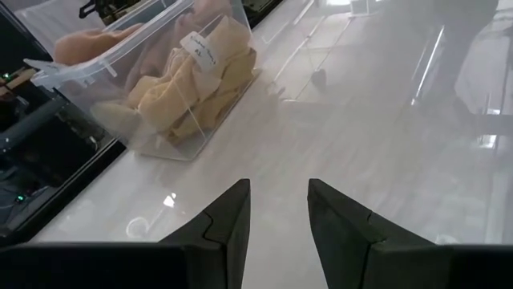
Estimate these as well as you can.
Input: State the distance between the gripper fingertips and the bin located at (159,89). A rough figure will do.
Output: 23cm
